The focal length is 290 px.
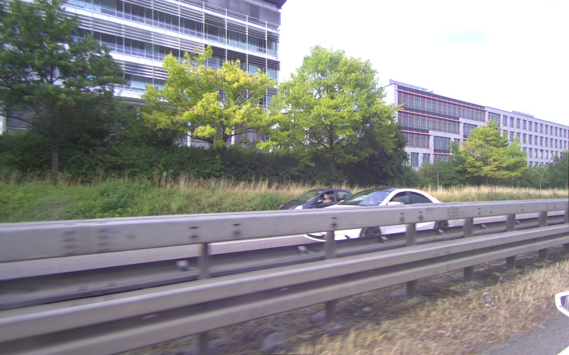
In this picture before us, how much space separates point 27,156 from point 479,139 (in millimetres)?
49247

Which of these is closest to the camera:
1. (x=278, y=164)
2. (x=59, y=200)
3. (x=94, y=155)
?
(x=59, y=200)

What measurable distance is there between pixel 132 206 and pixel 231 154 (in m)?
11.6

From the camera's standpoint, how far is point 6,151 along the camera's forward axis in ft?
52.3

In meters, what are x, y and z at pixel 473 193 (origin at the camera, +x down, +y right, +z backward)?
(1.26, 18.30, -28.53)

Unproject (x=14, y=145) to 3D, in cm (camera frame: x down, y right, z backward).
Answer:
(-183, -1538, -1648)

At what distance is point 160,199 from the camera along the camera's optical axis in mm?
14253

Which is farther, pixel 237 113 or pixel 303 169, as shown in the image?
pixel 303 169

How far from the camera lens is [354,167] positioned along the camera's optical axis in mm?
32478

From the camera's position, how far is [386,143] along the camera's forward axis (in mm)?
28266

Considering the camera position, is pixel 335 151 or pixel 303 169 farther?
pixel 335 151

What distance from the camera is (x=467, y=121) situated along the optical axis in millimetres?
63107

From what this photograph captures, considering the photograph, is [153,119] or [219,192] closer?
[219,192]

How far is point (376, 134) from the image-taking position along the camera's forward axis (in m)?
26.5

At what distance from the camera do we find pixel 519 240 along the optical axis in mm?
4532

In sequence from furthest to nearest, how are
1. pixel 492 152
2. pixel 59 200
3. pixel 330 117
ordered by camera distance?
1. pixel 492 152
2. pixel 330 117
3. pixel 59 200

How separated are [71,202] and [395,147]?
99.8 ft

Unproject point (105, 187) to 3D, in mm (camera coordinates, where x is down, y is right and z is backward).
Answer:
(340, -8555, -13736)

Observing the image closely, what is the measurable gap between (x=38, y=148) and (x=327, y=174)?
21240 millimetres

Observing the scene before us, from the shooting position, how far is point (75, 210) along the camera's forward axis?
12174 millimetres

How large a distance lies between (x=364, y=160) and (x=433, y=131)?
91.3 feet

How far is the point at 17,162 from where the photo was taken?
54.5ft

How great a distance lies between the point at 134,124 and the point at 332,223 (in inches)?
944
